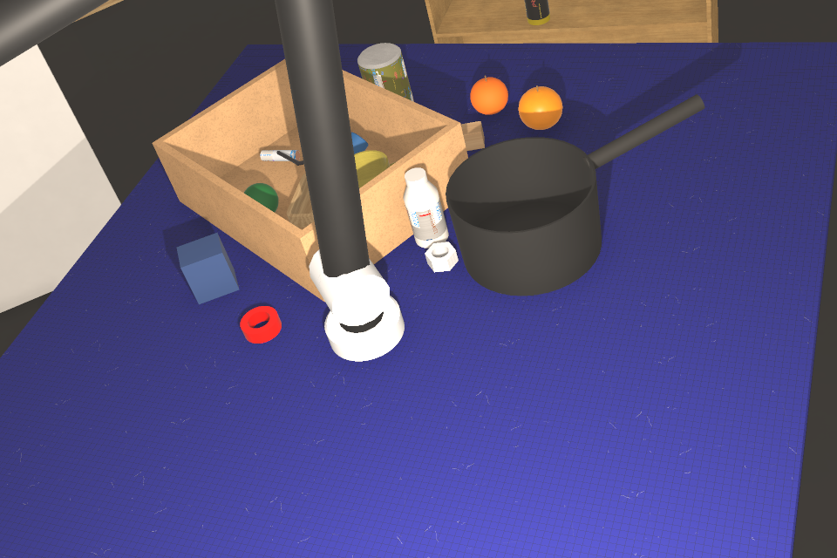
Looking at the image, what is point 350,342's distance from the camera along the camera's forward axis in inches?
52.59

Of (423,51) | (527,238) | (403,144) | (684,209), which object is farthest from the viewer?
(423,51)

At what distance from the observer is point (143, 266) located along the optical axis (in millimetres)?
1604

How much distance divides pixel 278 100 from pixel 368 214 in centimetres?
40.5

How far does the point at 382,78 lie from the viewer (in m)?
1.690

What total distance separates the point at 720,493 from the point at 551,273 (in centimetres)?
37.4

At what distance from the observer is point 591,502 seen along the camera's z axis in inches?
44.39

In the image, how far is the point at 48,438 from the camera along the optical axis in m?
1.377

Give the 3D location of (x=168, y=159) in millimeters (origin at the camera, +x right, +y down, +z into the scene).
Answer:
(-390, -186, 1617)

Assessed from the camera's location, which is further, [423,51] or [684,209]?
[423,51]

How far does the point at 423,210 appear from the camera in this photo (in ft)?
4.734

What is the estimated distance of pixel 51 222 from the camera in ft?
9.166

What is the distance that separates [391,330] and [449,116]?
517mm

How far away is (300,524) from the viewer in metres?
1.189

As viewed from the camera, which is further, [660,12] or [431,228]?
[660,12]

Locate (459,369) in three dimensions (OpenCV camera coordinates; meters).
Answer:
(0.052, 0.114, 1.309)

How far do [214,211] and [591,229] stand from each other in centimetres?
59.2
